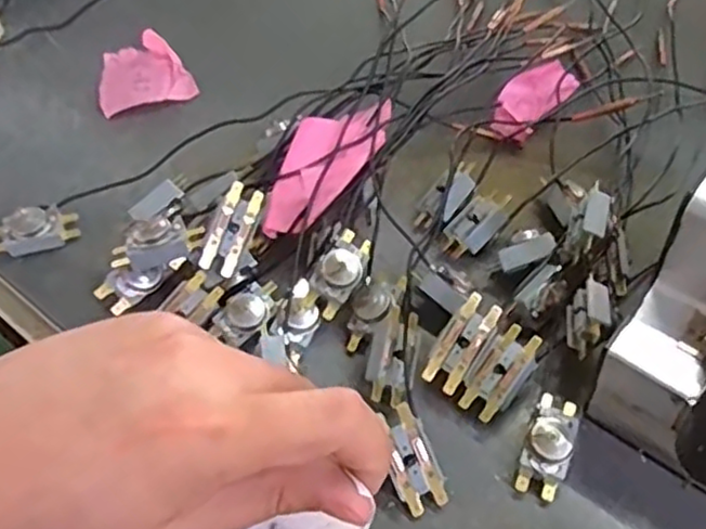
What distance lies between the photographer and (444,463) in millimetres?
417

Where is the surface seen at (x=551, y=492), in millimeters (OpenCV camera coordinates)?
(112, 128, 397)

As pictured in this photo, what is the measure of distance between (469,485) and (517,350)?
8.4cm

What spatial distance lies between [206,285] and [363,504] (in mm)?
284

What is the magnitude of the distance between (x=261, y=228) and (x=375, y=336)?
10.7 centimetres

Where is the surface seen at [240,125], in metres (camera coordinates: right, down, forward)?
(-0.083, -0.104, 0.547)

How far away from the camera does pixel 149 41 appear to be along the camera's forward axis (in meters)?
0.659

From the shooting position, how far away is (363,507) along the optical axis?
0.710 ft

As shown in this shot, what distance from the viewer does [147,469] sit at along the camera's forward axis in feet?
0.647

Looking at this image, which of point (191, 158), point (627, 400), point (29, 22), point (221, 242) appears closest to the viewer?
point (627, 400)

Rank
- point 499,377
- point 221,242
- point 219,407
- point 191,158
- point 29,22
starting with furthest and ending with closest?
1. point 29,22
2. point 191,158
3. point 221,242
4. point 499,377
5. point 219,407

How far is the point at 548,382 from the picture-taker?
1.442 feet

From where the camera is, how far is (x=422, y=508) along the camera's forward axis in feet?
1.313

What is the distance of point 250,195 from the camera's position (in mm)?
484

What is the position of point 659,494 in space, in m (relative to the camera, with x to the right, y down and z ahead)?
(0.175, 0.131, 0.396)

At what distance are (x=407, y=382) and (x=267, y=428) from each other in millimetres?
247

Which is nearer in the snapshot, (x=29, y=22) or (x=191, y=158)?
(x=191, y=158)

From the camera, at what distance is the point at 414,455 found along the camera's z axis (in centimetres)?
40.1

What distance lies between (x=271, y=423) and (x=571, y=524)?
0.261 metres

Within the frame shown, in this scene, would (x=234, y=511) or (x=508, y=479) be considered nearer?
(x=234, y=511)

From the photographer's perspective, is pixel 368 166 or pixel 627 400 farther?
pixel 368 166

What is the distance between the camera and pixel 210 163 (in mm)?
554
